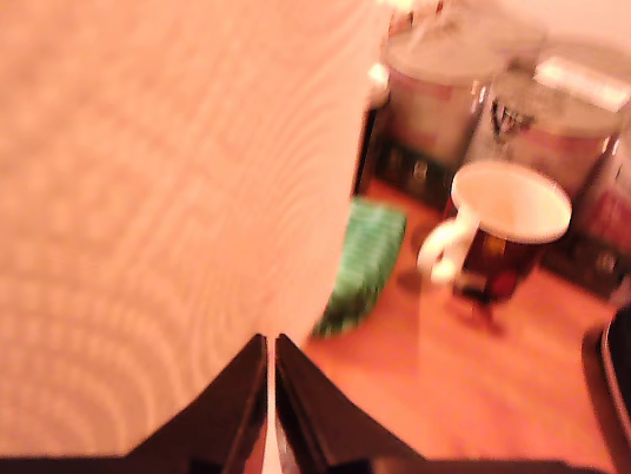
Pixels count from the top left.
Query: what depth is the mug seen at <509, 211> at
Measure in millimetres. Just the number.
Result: 402
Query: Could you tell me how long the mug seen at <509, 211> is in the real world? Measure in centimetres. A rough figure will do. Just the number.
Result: 11
